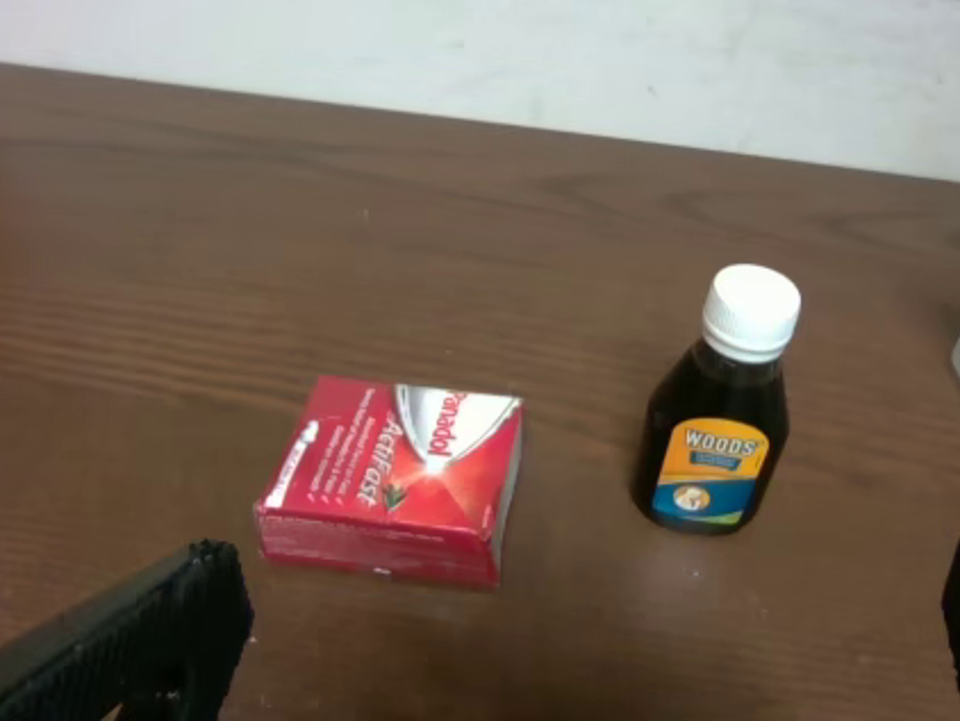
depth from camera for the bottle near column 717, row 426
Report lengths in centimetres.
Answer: About 26.2cm.
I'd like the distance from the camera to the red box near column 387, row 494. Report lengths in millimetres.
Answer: About 261mm.
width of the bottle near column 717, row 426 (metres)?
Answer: About 0.047m.
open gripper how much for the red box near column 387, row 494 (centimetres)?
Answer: About 8.3cm.
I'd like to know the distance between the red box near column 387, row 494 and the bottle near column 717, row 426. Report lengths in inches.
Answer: About 4.7in.
